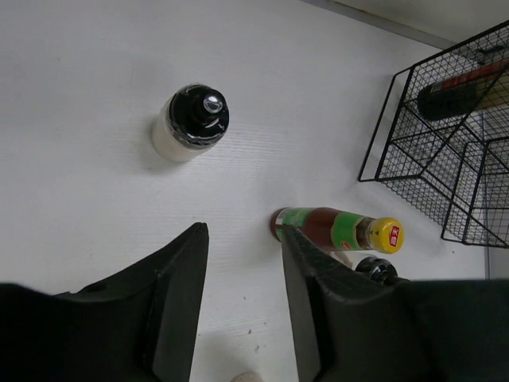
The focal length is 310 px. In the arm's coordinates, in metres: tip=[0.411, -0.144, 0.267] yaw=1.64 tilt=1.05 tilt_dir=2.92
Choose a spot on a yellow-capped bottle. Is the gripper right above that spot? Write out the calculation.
Yellow-capped bottle: pixel (335, 230)
Where the gripper would land: (159, 227)
Gap right in the picture ≈ 0.156 m
Gap up in the picture ≈ -0.005 m
Picture right, in the arm's axes = (cos(yaw), sin(yaw)) = (cos(1.64), sin(1.64)) = (-0.069, 0.998)
Picture up, in the arm's axes = (-sin(yaw), cos(yaw)) = (-0.998, -0.069)
Move = gap right × picture right + gap up × picture up = 0.156 × (-0.069, 0.998) + (-0.005) × (-0.998, -0.069) = (-0.006, 0.156) m
New position = tip + move = (0.411, -0.144) + (-0.006, 0.156) = (0.405, 0.012) m
Length of the move = √((-0.006)² + 0.156²) = 0.156 m
Lined up (within 0.02 m)? 0.156 ≥ 0.02, so no
